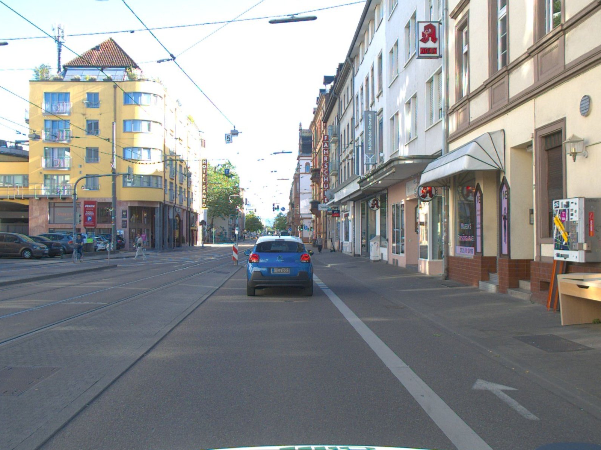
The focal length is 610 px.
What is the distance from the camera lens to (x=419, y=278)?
66.8 feet

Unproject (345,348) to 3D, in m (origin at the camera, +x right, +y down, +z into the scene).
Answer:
(0.61, 1.61, 8.25)

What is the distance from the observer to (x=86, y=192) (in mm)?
62908

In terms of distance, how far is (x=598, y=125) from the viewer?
1021 centimetres

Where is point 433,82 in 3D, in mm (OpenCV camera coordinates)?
(4610, -4711, 20990)

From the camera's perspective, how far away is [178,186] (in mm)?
77144

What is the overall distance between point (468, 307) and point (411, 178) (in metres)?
12.4

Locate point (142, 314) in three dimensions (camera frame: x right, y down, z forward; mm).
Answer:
(-2980, 1608, 11425)

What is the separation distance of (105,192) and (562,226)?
190ft

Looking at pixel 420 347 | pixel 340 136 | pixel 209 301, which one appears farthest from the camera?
pixel 340 136

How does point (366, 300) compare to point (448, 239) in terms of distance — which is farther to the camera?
point (448, 239)

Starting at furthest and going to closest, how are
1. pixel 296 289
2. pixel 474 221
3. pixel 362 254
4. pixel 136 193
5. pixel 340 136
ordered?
pixel 136 193, pixel 340 136, pixel 362 254, pixel 474 221, pixel 296 289

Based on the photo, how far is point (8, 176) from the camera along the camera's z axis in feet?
209

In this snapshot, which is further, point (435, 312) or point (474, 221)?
point (474, 221)

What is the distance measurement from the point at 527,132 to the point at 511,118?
0.98m

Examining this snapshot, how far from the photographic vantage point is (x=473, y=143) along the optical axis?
47.2 ft

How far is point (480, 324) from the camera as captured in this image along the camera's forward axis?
1036 cm

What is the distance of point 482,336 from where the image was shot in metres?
9.27

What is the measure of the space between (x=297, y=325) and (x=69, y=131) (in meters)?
59.0

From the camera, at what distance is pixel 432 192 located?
19.1 metres

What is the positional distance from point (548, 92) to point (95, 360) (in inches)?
379

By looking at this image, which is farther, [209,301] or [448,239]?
[448,239]

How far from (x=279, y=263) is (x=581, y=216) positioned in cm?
703
